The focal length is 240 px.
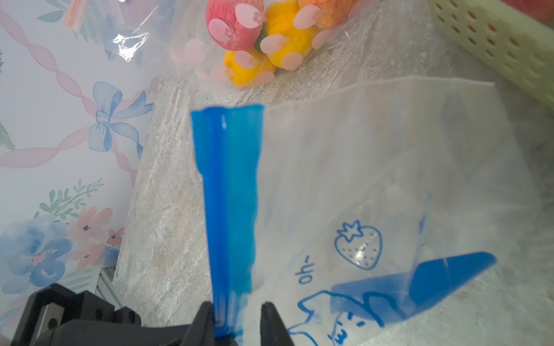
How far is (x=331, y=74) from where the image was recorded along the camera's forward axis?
0.289 metres

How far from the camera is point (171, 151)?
439mm

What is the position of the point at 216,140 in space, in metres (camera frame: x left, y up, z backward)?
(0.018, 0.009, -0.070)

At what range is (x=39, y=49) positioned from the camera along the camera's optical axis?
386 mm

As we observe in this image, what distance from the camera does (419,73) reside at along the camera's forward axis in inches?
9.59

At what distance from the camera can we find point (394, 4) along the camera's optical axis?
0.872ft

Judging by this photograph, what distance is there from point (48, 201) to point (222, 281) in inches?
21.82

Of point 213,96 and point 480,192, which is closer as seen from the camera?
point 480,192

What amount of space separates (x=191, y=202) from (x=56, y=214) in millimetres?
323

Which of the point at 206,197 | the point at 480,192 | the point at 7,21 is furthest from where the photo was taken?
the point at 7,21

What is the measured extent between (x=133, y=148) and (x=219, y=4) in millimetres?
449

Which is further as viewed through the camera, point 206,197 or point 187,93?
point 187,93

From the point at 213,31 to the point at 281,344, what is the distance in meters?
0.256

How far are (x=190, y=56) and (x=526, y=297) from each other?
334mm

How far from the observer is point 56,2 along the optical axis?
15.68 inches

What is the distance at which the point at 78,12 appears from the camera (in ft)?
0.664

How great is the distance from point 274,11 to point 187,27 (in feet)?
0.307

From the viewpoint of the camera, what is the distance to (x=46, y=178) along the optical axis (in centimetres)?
42.0

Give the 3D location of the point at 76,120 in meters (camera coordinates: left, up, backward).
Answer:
(0.415, 0.102, -0.447)

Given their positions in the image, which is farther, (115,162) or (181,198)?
(115,162)

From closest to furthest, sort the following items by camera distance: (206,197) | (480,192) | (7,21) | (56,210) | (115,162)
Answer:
(206,197), (480,192), (7,21), (56,210), (115,162)

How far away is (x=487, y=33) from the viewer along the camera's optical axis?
178mm

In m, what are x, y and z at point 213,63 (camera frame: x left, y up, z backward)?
(0.078, 0.121, -0.284)
